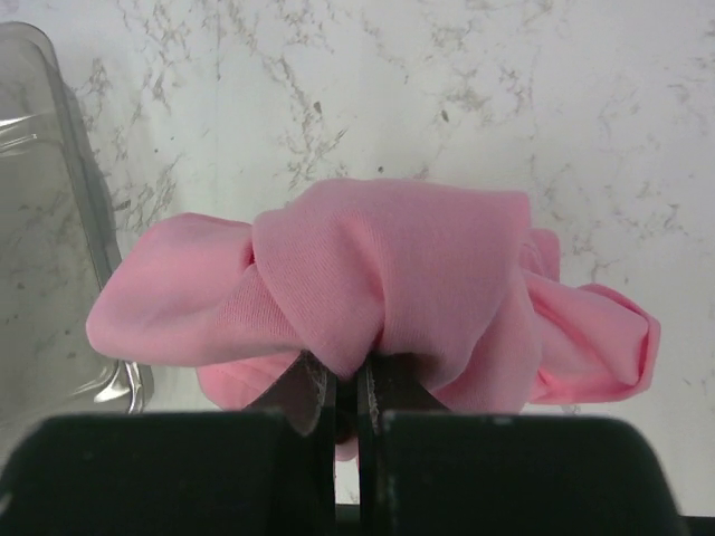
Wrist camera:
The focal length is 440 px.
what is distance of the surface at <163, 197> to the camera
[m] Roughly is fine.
0.47 m

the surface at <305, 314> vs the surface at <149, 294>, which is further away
The surface at <149, 294>

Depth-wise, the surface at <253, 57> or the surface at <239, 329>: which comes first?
The surface at <239, 329>

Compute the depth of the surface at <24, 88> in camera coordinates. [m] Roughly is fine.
0.52 m

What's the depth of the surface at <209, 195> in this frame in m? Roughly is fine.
0.46 m

